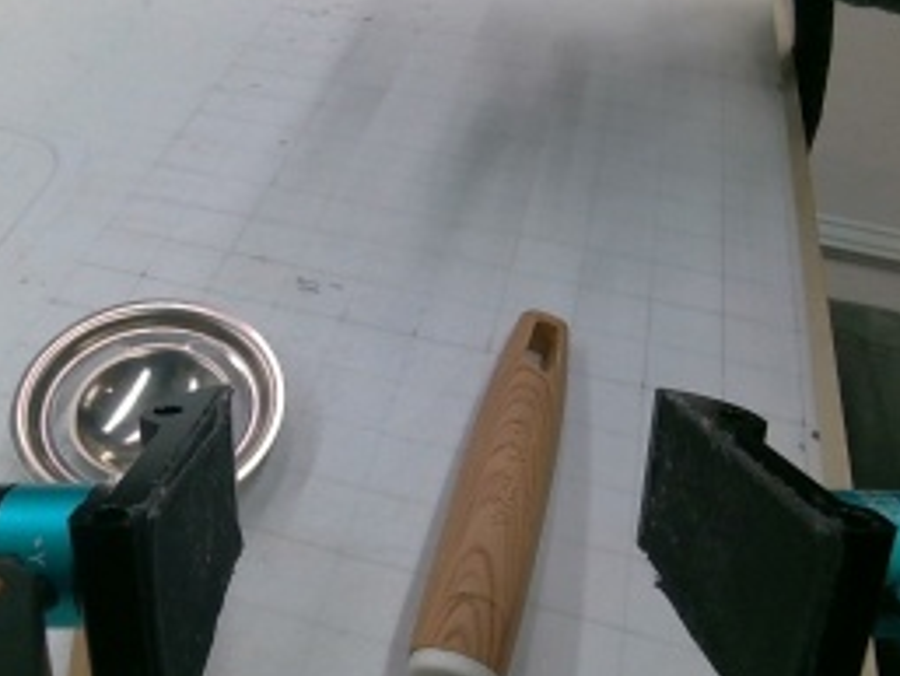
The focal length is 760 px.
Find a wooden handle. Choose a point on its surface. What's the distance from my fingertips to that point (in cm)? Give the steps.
Where the fingertips would meet: at (438, 448), depth ~ 11.2 cm
Wooden handle: at (499, 502), depth ~ 17.7 cm
Ahead = object depth - fingertip depth = 17.7 - 11.2 = 6.5 cm
Right of the fingertips ~ 2.0 cm
Down from the fingertips ~ 1.7 cm
Distance = sqrt(ahead**2 + right**2 + down**2) = sqrt(6.5**2 + 2.0**2 + 1.7**2) = 7.0 cm
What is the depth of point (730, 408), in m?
0.09
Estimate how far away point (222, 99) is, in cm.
32.4
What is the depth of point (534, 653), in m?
0.18
